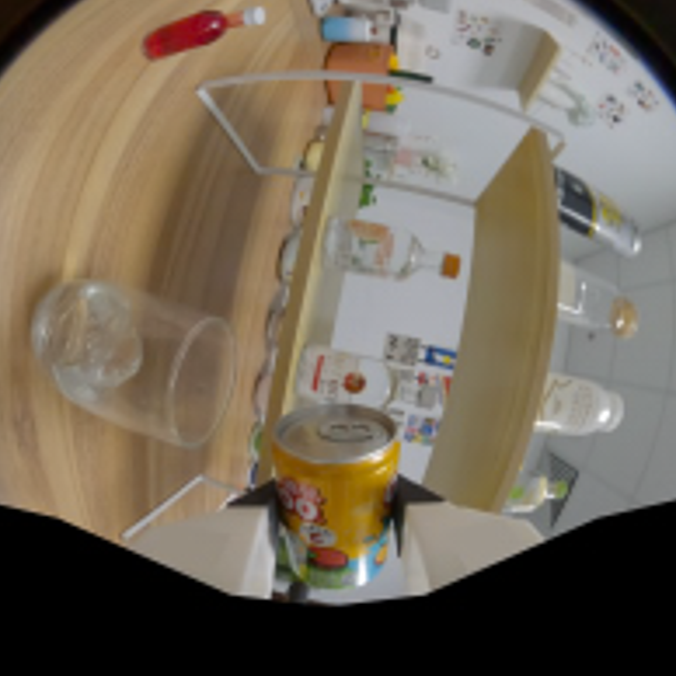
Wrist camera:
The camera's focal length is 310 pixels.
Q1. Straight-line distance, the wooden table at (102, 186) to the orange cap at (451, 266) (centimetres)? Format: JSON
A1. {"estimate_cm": 26.1}

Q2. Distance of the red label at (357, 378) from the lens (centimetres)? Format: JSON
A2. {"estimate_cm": 19.7}

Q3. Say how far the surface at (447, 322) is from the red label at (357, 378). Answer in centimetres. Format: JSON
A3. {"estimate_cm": 192.0}

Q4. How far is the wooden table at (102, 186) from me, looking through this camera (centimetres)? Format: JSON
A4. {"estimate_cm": 14.7}

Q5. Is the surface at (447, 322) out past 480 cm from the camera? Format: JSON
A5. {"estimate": false}

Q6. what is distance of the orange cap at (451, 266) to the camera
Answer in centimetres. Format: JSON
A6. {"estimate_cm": 20.1}

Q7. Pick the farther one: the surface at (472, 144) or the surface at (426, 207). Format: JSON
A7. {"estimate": "surface at (426, 207)"}

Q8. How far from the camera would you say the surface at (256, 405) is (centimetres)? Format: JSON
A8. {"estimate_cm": 63.0}

